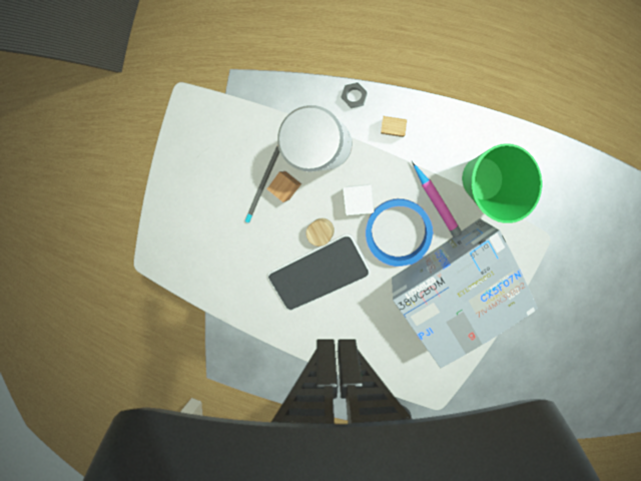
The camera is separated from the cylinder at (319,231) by 430 millimeters.
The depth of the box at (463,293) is 355 millimeters.
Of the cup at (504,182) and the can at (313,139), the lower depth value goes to the can.
